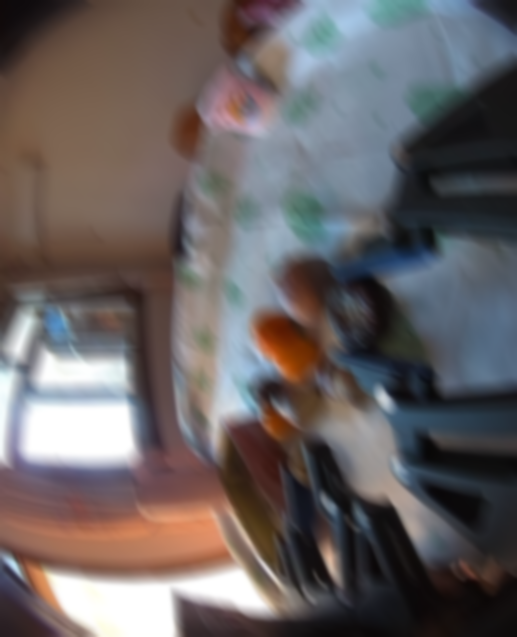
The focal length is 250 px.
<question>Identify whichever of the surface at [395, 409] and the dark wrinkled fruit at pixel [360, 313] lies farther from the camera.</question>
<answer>The dark wrinkled fruit at pixel [360, 313], it's more distant.</answer>
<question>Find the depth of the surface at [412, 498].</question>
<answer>Approximately 0.111 m.</answer>
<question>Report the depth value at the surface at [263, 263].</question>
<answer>It's roughly 0.283 m from the lens.</answer>
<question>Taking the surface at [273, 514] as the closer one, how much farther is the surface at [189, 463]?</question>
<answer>Roughly 0.215 m farther from the camera.</answer>
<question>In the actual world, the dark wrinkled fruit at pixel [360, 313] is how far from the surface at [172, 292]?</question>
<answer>Around 2.405 m.</answer>
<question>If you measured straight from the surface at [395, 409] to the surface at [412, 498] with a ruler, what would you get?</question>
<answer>About 0.117 m apart.</answer>
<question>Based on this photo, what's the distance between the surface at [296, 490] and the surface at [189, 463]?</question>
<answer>About 0.469 m.</answer>
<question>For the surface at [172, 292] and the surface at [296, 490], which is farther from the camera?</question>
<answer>It would be the surface at [172, 292].</answer>
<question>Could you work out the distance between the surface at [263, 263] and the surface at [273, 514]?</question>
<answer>About 0.350 m.</answer>
